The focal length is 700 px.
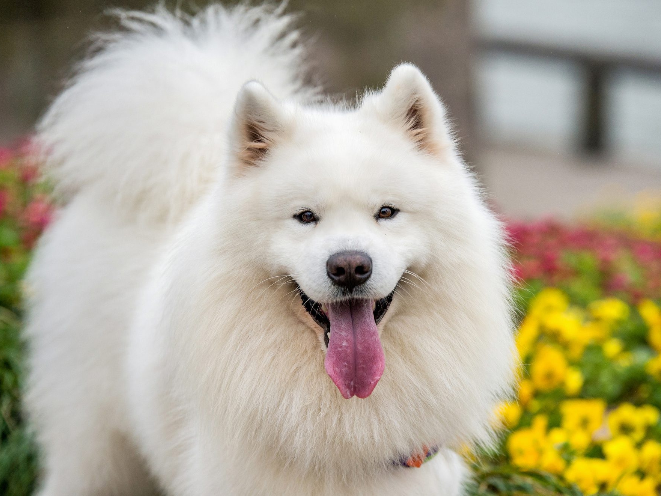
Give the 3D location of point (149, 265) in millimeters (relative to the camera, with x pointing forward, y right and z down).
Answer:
(2958, -759, 74)

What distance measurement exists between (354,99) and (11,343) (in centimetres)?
238

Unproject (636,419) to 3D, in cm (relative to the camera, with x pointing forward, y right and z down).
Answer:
(327, 144, 81)

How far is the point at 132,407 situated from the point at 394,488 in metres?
1.16

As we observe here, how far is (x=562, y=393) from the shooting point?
3.66 m

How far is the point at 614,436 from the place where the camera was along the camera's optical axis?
130 inches

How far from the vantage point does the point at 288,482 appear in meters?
2.29

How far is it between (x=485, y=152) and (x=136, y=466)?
636 cm

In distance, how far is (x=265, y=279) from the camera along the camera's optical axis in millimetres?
2199

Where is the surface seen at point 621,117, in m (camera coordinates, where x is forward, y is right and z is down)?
(12.36, 5.18, -2.33)

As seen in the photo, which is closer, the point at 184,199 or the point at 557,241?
the point at 184,199

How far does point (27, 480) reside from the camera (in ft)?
11.5

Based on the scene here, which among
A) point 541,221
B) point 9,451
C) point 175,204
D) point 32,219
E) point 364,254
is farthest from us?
point 541,221

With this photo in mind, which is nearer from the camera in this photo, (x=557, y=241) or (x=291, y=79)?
(x=291, y=79)

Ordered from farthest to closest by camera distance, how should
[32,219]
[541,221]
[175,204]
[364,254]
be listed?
1. [541,221]
2. [32,219]
3. [175,204]
4. [364,254]

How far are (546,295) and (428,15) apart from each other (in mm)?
3270

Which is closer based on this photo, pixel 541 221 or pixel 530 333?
pixel 530 333

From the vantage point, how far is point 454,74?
6.40 metres

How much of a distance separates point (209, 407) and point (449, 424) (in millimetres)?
797

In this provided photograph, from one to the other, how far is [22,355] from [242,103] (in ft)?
7.73

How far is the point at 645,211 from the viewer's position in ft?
24.3

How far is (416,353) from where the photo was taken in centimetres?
227

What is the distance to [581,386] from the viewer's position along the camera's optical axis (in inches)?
150
